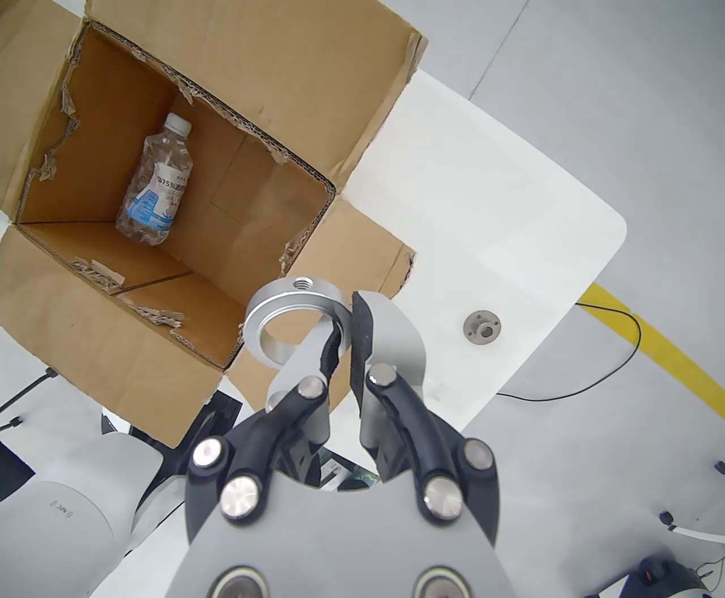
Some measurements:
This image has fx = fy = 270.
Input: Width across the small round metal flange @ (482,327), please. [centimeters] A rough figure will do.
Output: It's about 6cm across.
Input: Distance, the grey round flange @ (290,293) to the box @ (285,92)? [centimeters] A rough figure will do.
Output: I'd say 18cm.
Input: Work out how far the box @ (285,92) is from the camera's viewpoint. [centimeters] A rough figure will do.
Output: It's roughly 20cm from the lens.
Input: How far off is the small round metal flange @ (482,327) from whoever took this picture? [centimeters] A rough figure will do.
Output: Somewhere near 41cm.
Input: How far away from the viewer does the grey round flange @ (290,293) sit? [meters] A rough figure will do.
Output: It's roughly 0.12m from the lens.
